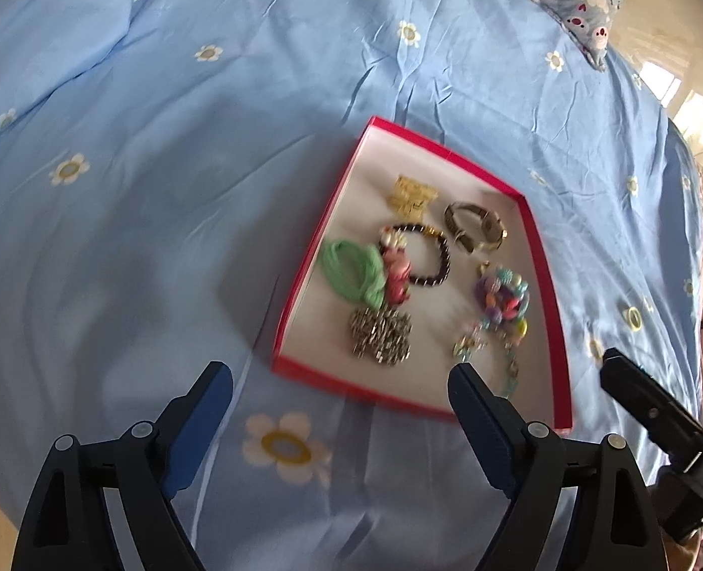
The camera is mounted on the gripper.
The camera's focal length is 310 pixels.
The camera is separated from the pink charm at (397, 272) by 20.3 cm.
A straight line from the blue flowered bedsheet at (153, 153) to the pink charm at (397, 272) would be 24.6 cm long.
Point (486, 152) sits 40.3 cm from the camera.
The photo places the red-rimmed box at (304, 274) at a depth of 17.1 cm.
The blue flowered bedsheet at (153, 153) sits 22.9 cm from the camera.
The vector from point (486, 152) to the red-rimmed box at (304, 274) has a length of 38.0 cm.
